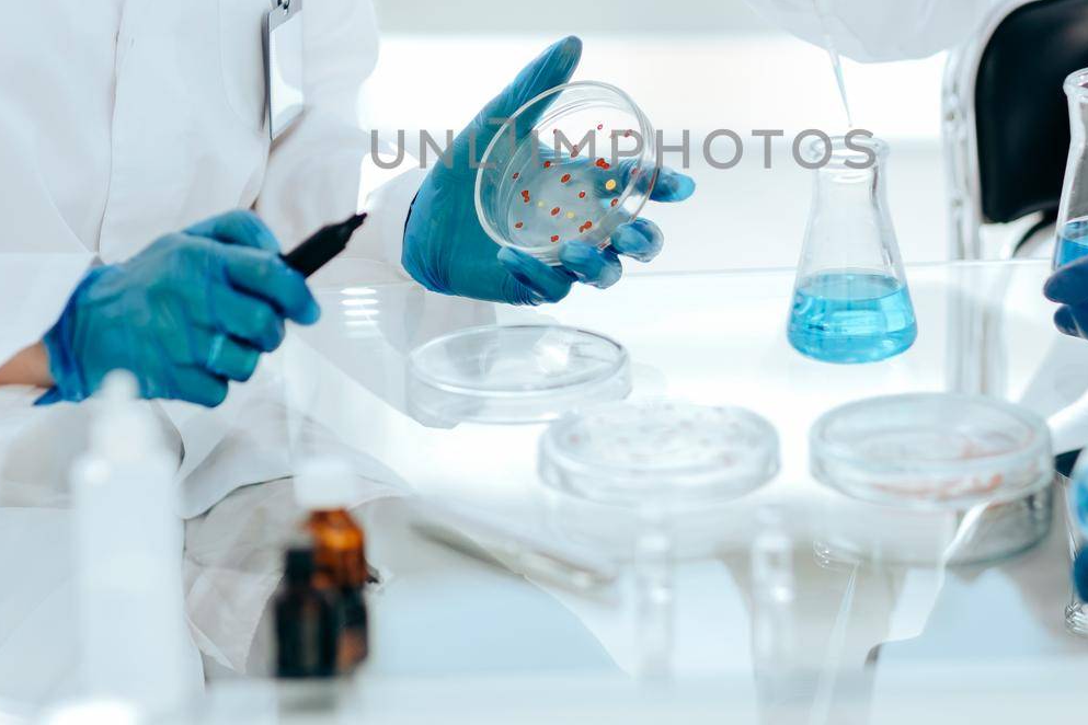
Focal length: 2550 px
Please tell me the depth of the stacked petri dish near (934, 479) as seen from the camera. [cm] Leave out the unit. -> 104.8
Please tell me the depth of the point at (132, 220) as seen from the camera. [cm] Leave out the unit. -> 138.5
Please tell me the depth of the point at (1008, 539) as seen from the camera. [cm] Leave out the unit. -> 103.5
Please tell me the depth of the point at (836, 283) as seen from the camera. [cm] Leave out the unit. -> 125.6
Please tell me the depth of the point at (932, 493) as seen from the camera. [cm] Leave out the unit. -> 104.6
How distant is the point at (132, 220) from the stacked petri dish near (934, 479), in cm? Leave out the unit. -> 52.7
